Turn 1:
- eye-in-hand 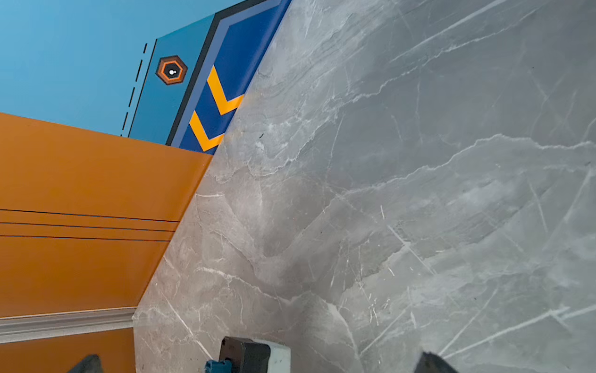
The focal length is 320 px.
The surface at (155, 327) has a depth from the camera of 28.0 inches.
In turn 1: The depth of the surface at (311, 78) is 15.1 inches.
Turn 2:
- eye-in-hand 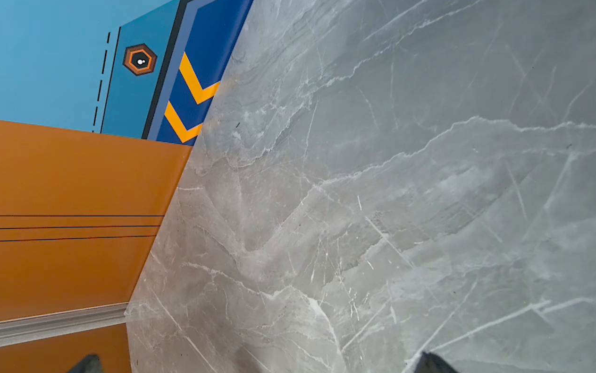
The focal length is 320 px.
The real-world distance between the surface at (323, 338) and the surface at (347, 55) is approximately 9.5 inches.
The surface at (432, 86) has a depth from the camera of 9.2 inches.
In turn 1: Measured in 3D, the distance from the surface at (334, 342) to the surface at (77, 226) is 22.2 inches.
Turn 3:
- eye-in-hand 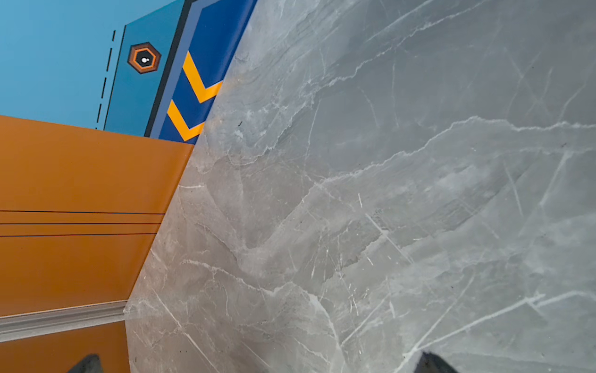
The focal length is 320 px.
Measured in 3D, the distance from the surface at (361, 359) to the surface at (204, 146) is 14.9 inches.
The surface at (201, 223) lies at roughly 20.1 inches from the camera.
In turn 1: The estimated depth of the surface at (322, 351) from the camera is 12.8 inches.
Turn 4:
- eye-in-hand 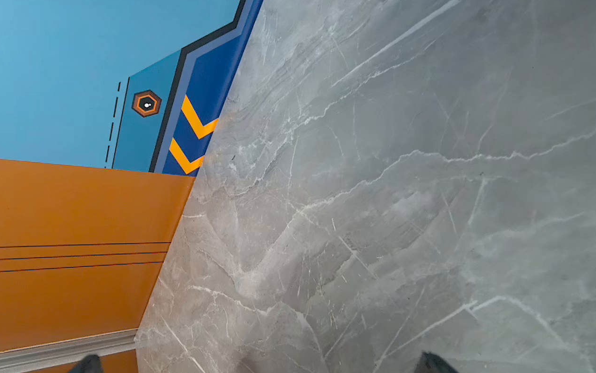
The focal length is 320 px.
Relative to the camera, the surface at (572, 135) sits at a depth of 7.4 inches.
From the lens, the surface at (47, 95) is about 16.3 inches away.
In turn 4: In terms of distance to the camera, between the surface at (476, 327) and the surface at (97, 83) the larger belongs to the surface at (97, 83).
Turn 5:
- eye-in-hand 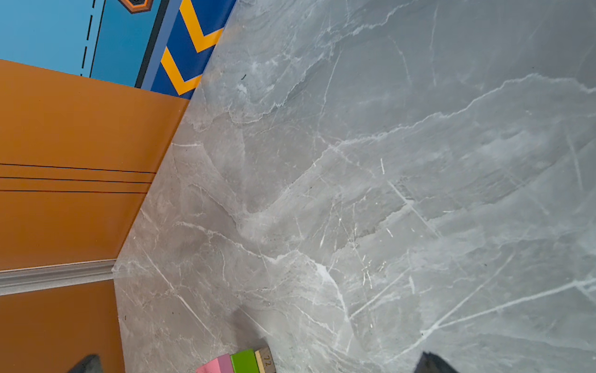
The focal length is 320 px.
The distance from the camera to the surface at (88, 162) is 22.0 inches.
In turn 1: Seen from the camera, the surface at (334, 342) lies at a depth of 12.4 inches.
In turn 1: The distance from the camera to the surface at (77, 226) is 23.5 inches.
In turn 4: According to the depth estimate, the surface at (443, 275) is 9.2 inches from the camera.
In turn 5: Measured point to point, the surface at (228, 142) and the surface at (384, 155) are 9.0 inches apart.
